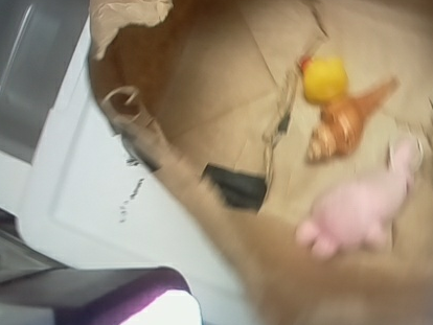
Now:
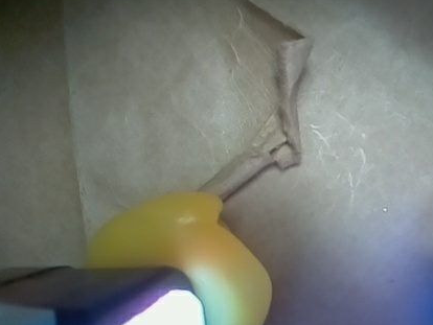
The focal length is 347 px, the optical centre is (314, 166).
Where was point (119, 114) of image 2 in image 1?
[260, 38]
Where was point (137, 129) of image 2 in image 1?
[267, 41]
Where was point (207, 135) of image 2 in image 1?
[289, 36]
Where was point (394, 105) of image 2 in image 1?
[344, 9]
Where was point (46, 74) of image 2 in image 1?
[230, 33]
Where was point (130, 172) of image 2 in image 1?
[269, 55]
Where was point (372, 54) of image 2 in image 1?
out of view
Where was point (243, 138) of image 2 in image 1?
[300, 34]
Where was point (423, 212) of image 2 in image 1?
[362, 40]
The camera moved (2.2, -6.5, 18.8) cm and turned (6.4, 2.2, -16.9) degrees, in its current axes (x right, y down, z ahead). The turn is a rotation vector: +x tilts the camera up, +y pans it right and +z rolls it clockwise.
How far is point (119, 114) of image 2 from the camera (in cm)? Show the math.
Same point in image 1: (260, 38)
Lens distortion: too large to triangulate
Estimated depth ≈ 8.3 cm
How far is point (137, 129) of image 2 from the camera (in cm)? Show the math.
Same point in image 1: (267, 41)
Lens distortion: small
Without the rotation = (267, 41) rotated by (-6.4, -2.2, 16.9) degrees = (287, 73)
Disparity in x = 287 - 137 = 150 px
Pixels from centre = 287 - 314 = -27 px
Depth = (focal length · move right - pixels from centre · move ahead) / disparity = (347 · 2.2 - (-27) · 18.8) / 150 = (763.4 - (-507.6)) / 150 = 1271 / 150 = 8.5 cm
